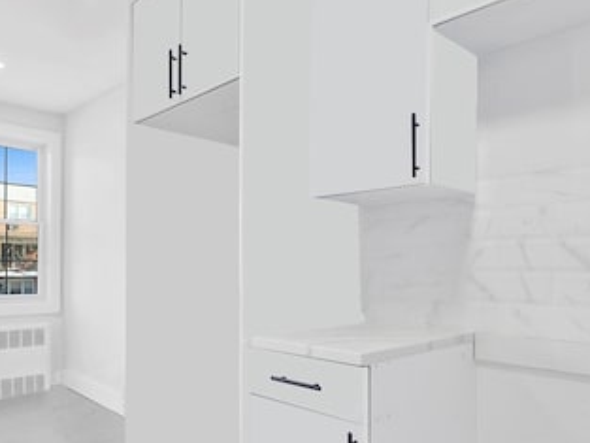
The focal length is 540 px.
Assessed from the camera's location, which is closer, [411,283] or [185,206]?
[411,283]

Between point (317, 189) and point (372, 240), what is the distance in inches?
15.4

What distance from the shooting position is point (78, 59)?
12.3ft

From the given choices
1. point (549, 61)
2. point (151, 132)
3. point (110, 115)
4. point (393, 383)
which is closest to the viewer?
point (393, 383)

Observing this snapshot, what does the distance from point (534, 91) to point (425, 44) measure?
1.31 ft

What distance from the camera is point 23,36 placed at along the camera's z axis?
341 centimetres

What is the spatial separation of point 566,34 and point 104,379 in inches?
150

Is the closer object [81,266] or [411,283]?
[411,283]

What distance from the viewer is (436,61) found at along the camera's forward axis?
169 centimetres

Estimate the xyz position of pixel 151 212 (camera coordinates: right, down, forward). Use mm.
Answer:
(-762, -44, 2806)

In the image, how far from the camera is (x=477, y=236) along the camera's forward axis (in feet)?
6.16

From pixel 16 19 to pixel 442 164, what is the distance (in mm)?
2783

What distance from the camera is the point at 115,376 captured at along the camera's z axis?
3997mm

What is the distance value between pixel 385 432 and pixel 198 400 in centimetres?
176

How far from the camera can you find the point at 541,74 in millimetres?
1782

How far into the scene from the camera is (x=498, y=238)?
1830 millimetres

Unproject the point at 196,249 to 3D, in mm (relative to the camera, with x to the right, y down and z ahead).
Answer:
(-539, 159, 2895)

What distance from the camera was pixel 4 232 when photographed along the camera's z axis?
4.66 m

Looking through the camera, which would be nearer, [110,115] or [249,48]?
[249,48]

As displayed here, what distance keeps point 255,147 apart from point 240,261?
39 centimetres

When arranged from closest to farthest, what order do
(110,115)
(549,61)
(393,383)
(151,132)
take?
(393,383) < (549,61) < (151,132) < (110,115)

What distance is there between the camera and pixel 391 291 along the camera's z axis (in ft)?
6.82

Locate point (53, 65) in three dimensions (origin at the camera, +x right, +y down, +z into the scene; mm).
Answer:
(-1746, -1117, 3844)
